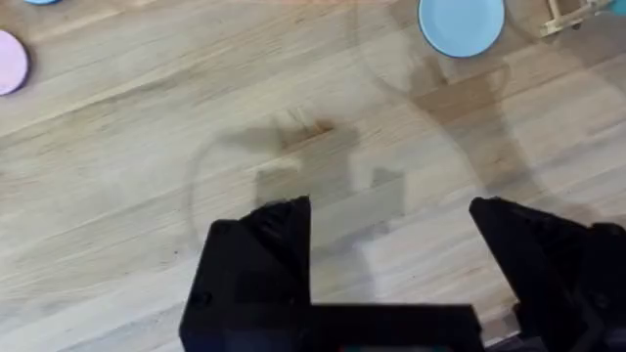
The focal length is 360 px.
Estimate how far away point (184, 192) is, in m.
0.459
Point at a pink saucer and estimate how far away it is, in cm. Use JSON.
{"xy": [14, 58], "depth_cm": 43.2}
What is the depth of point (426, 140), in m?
0.478
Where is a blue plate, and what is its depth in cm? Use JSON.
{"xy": [462, 23], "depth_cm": 47.0}
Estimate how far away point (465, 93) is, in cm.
48.0
